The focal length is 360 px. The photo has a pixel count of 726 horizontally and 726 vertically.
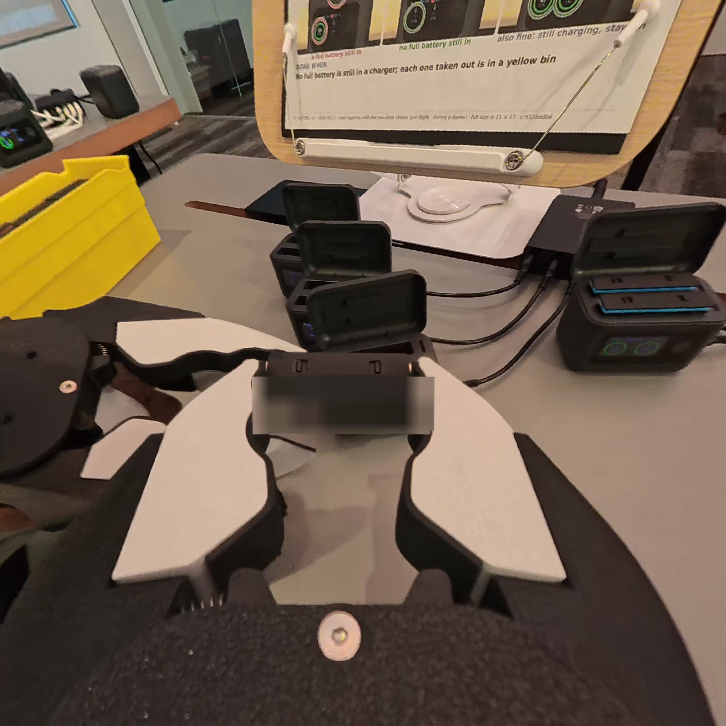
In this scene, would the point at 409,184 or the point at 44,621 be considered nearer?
the point at 44,621

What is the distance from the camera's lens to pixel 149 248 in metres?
0.469

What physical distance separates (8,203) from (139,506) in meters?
0.515

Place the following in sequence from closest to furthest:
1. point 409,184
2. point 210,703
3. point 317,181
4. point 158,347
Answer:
1. point 210,703
2. point 158,347
3. point 409,184
4. point 317,181

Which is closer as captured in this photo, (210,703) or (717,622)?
(210,703)

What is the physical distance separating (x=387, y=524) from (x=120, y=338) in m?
0.175

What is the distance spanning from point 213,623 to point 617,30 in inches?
13.60

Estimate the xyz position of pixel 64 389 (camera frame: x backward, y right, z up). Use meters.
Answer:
(-0.138, -0.123, -0.011)

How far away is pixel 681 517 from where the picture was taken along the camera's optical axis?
0.200m

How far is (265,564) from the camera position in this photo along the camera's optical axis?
0.072 metres

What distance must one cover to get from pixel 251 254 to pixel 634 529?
43.2 cm

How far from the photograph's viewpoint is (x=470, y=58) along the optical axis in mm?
274

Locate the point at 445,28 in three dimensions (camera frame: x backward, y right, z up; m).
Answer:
(-0.276, 0.057, 0.236)

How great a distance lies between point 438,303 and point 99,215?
0.386m

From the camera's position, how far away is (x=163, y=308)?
0.173 metres

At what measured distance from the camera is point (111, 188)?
0.401m

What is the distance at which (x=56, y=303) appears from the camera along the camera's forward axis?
0.360 m

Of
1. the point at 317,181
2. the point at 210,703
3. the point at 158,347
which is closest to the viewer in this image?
the point at 210,703

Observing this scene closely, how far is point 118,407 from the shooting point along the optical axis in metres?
0.159

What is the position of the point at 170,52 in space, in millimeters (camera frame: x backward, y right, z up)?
(-3398, -1805, 2864)

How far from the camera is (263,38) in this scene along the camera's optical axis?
1.139 feet

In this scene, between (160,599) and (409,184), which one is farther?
(409,184)

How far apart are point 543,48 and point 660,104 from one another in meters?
0.080
